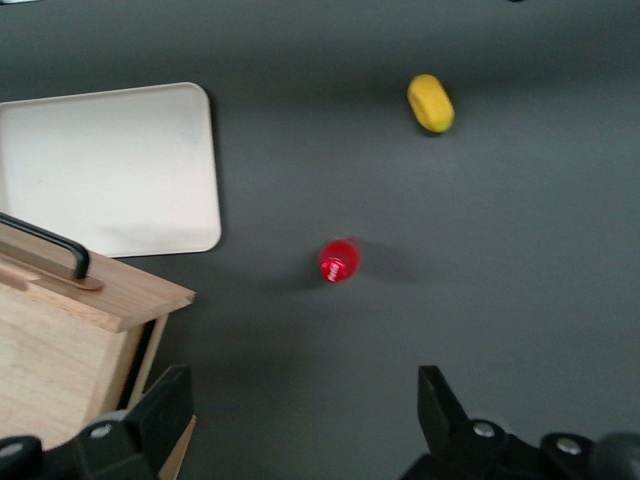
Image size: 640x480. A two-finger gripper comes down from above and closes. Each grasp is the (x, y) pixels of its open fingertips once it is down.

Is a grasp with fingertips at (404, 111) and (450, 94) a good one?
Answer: Yes

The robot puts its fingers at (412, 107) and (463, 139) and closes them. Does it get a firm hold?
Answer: No

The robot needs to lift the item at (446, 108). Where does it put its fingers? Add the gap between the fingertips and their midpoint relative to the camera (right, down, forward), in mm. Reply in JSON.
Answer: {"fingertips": [[428, 73], [433, 135]], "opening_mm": 90, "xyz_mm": [156, -199, 563]}

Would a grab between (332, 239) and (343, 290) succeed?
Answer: Yes

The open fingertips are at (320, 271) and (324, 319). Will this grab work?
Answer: No

